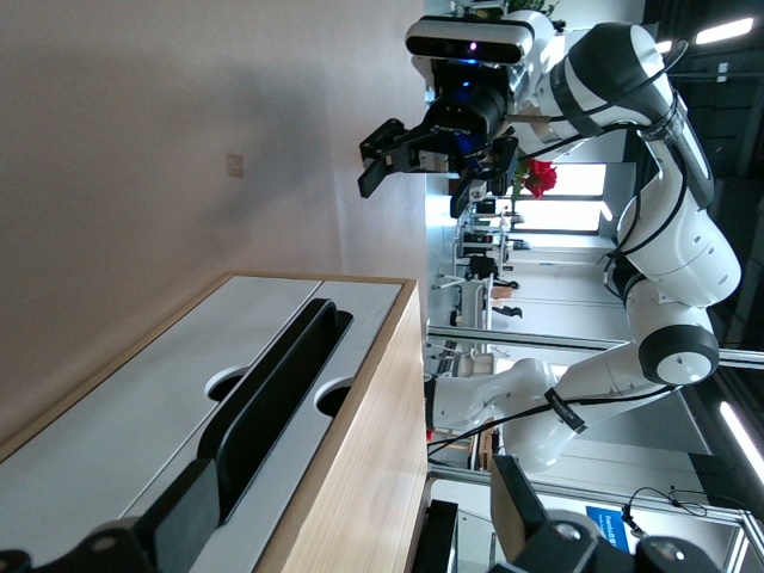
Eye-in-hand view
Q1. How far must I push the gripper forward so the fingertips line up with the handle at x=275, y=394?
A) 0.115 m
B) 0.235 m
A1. A

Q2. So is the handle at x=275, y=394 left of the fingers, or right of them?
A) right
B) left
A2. B

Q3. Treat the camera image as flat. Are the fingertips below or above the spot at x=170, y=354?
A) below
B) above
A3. A

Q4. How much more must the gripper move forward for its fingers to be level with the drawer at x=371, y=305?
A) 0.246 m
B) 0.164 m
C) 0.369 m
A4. A

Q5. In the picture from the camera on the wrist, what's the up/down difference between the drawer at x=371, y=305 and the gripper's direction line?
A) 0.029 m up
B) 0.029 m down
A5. A

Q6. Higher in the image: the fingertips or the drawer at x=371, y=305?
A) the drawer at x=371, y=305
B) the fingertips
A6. A

